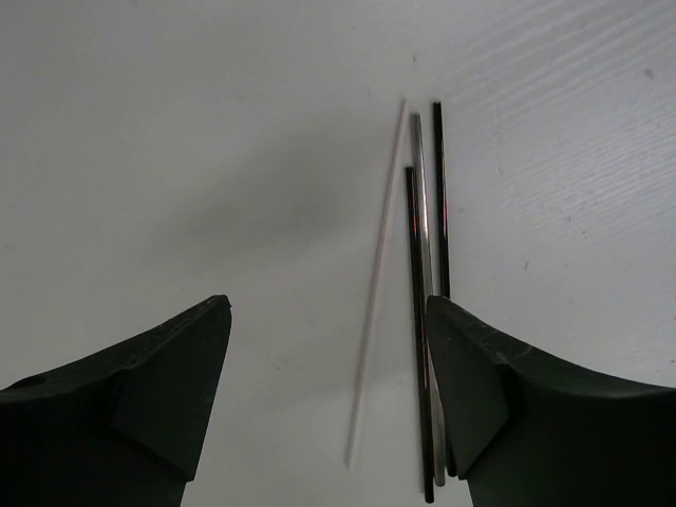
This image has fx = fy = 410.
A straight line from the table at (x=158, y=127) to the spot at (x=499, y=132) would be 153 mm long.
Of the spot at (x=594, y=240) and the spot at (x=495, y=25), the one farther from the camera is the spot at (x=594, y=240).
The estimated depth of the table at (x=158, y=127) from the camera is 190 mm.
The depth at the spot at (x=499, y=132) is 178 mm.
In this image, the depth of the spot at (x=454, y=334) is roughly 112 mm.
